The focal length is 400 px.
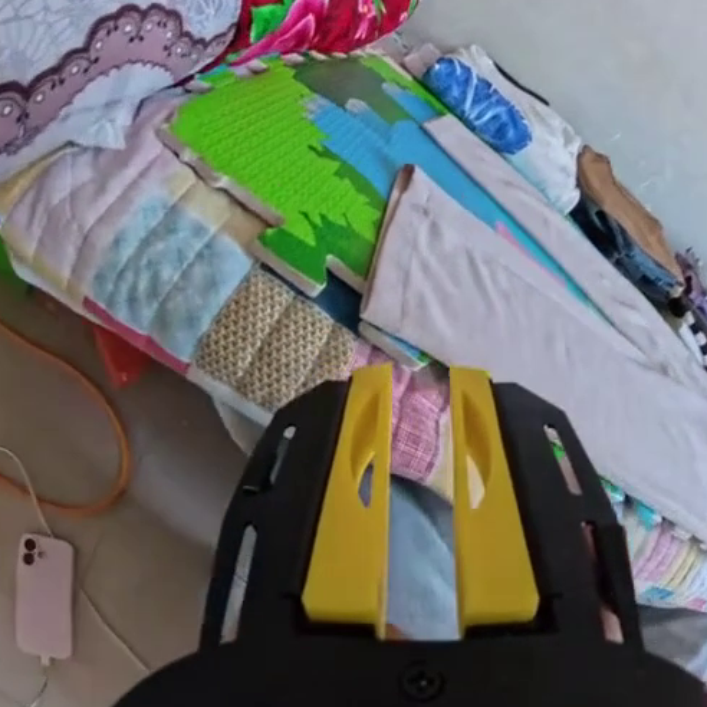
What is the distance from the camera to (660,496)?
0.294m

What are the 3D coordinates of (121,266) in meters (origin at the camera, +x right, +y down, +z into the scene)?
(-0.126, -0.046, 0.199)

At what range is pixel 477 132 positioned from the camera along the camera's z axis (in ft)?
2.060

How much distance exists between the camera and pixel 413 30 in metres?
0.812

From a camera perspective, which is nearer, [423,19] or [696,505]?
[696,505]

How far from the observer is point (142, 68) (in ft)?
0.537

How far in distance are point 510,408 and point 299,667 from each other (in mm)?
74

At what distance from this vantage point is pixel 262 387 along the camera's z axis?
22.1cm

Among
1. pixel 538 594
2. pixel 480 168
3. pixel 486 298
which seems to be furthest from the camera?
pixel 480 168

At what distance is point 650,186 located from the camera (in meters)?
0.874

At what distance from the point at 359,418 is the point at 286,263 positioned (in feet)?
0.457

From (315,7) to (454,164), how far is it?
0.251 m

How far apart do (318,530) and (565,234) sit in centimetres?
65.8

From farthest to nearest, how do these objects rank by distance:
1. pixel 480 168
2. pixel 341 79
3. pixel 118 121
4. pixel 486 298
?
pixel 480 168, pixel 341 79, pixel 486 298, pixel 118 121

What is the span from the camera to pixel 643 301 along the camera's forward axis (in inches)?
26.71

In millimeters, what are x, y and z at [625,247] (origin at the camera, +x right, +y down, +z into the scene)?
(547, -222, 685)

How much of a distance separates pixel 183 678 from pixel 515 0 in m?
1.152

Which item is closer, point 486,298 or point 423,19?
point 486,298

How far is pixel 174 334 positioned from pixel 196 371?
0.089 ft

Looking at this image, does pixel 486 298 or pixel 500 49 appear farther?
pixel 500 49

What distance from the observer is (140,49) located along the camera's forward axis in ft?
0.498

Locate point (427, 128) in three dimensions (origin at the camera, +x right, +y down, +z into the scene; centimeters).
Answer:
(8.3, -28.0, 45.3)

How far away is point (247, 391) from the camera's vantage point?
0.728ft
